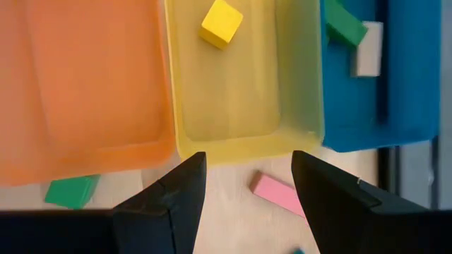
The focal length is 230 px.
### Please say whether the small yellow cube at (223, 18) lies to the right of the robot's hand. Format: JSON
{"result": false}

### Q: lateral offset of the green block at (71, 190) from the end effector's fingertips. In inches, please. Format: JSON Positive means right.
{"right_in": -5.7}

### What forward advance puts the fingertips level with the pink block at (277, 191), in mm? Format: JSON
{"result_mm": 119}

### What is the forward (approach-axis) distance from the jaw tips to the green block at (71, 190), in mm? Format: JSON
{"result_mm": 69}

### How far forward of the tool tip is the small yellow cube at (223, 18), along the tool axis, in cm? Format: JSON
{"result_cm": 13.3}

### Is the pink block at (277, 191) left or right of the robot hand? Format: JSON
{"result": "right"}

